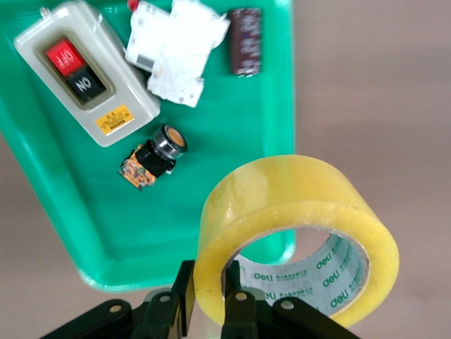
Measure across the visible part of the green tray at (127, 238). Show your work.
Physical size ≈ 26.9 cm
Edges: (10, 145), (293, 145)
Size in the image = 293 - 10 = 283 px
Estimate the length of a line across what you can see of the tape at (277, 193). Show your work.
Physical size ≈ 9.7 cm
Edges: (198, 238), (394, 242)
Size in the image = √((394 - 198)² + (242 - 238)²) = 196 px
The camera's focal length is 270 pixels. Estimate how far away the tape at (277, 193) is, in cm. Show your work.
Depth = focal length × physical size / size in the image = 270 × 9.7 / 196 = 13.4 cm
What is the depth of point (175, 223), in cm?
33.8
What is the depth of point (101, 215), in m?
0.324
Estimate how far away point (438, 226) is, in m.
0.378
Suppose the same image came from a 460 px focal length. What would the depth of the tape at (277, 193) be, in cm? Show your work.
Depth = focal length × physical size / size in the image = 460 × 9.7 / 196 = 22.8 cm
